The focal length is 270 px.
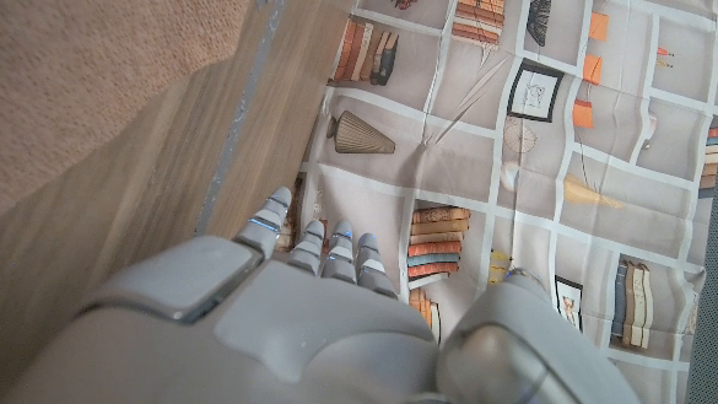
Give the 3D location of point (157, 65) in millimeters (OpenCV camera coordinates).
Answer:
(-102, -64, 146)

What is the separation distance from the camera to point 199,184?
21.8 cm

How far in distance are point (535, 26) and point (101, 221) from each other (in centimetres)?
75.2

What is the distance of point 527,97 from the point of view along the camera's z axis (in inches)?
22.23

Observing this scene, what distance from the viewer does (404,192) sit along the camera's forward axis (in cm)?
52.8

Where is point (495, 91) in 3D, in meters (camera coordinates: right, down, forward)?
(0.280, -0.208, 0.560)

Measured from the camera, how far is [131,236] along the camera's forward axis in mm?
165

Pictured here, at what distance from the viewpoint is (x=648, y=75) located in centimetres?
57.8

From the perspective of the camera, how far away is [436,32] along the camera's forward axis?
0.565 metres

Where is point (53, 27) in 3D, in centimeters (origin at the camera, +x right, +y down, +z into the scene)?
(-10.8, -5.7, 10.4)

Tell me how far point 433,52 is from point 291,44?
0.346 metres

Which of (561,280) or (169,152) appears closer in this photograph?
(169,152)

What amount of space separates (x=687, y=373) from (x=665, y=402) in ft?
0.242

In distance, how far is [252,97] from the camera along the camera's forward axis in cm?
26.4

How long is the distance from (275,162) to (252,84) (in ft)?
0.430

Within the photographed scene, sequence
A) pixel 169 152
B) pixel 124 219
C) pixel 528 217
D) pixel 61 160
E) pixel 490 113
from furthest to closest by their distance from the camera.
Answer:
pixel 490 113 > pixel 528 217 > pixel 169 152 > pixel 124 219 > pixel 61 160

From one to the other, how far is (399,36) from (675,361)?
819mm

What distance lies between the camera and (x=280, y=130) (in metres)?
0.362

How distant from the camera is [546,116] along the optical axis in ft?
1.836

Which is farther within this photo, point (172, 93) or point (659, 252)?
point (659, 252)

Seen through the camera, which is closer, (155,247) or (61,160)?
(61,160)

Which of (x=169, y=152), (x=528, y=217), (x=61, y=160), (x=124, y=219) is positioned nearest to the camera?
(x=61, y=160)
